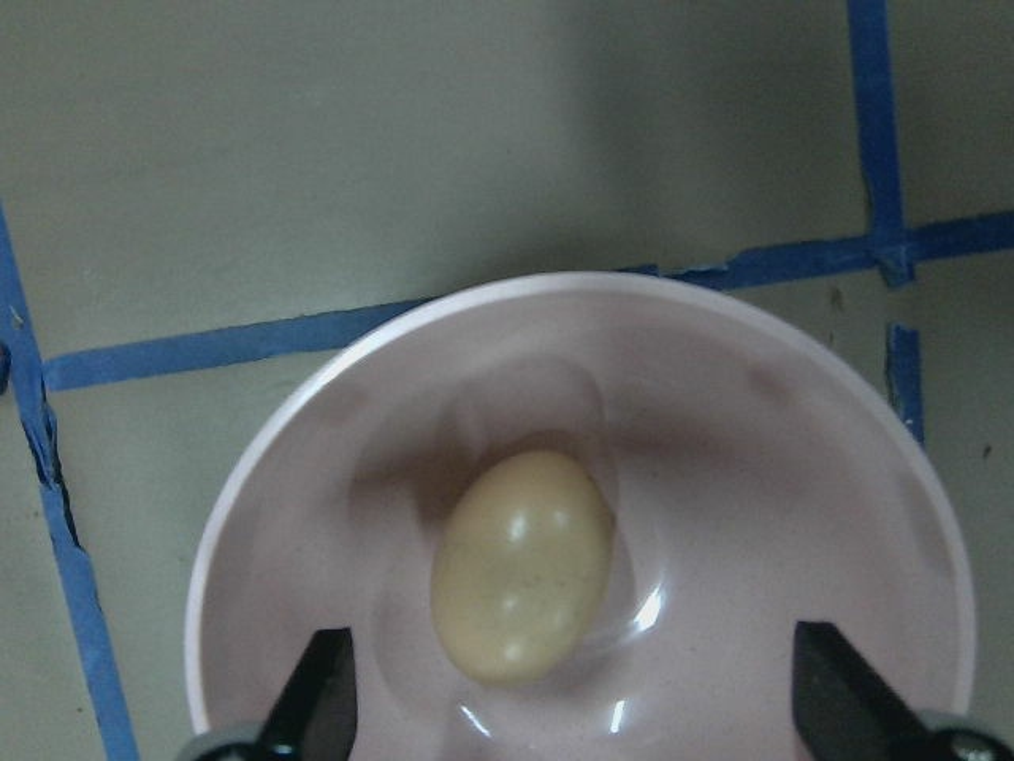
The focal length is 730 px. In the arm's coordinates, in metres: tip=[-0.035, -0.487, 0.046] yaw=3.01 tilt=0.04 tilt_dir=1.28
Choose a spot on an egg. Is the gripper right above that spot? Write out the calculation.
Egg: pixel (523, 558)
Spot straight below the gripper: (563, 613)
Error right in the image ≈ -0.010 m
Error up in the image ≈ 0.013 m
Image right, in the arm's axes = (cos(yaw), sin(yaw)) = (cos(3.01), sin(3.01)) = (-0.991, 0.131)
Image up, in the arm's axes = (-sin(yaw), cos(yaw)) = (-0.131, -0.991)
Move = error right × image right + error up × image up = -0.010 × (-0.991, 0.131) + 0.013 × (-0.131, -0.991) = (0.008, -0.014) m
New position = tip + move = (-0.035, -0.487) + (0.008, -0.014) = (-0.027, -0.501) m
Length of the move = √(0.008² + (-0.014)²) = 0.016 m
Lined up (within 0.02 m)? 0.016 < 0.02, so yes
